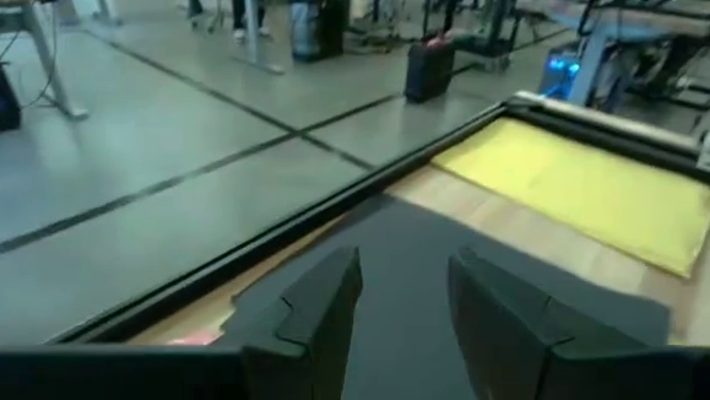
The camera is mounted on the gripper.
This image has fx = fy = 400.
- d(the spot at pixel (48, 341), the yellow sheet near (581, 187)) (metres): 0.576
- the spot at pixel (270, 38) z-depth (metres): 4.066
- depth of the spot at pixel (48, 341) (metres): 0.287
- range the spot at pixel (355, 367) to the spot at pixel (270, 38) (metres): 4.260
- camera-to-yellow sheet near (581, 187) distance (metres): 0.511
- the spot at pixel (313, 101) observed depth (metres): 2.966
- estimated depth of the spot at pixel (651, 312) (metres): 0.340
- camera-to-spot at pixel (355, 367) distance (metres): 0.293
